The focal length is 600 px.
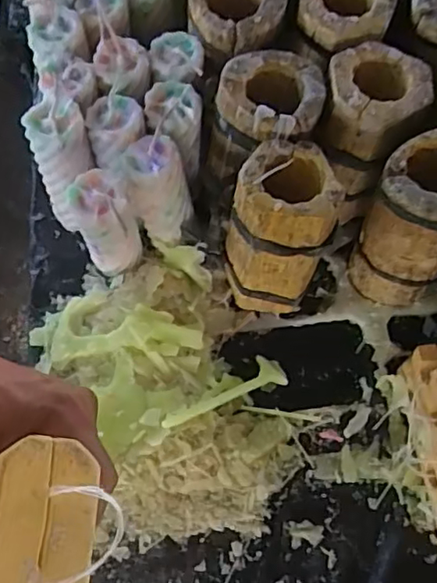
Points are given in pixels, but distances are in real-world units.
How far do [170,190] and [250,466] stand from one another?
0.268 m

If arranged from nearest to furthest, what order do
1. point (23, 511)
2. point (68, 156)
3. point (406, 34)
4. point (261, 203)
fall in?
point (23, 511) → point (261, 203) → point (68, 156) → point (406, 34)

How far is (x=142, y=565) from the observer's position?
0.520 meters

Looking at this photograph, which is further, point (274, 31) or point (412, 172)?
point (274, 31)

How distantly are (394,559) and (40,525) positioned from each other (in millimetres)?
416

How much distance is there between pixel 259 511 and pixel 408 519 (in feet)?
0.459

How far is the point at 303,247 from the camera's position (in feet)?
1.767

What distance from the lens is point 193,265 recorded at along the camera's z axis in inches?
24.73

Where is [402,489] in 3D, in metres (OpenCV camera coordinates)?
(0.176, 0.190, 0.569)

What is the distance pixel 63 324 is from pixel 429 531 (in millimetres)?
410

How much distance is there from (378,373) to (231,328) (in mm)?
156

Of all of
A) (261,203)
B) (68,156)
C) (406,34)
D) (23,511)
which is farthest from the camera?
(406,34)

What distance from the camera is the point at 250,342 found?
63.2cm

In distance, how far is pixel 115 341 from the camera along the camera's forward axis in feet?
1.940

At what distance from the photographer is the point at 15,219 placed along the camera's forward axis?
1.665m

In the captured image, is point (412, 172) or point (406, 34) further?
point (406, 34)

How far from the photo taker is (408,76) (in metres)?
0.586

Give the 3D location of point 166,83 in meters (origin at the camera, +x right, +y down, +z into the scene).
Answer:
(-0.050, -0.193, 0.593)

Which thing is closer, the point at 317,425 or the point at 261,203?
the point at 261,203

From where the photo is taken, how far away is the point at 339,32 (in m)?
0.603

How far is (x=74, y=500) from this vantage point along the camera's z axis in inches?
9.56

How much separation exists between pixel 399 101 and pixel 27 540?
0.490 metres

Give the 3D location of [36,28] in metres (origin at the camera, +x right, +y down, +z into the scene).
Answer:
(-0.179, -0.254, 0.613)
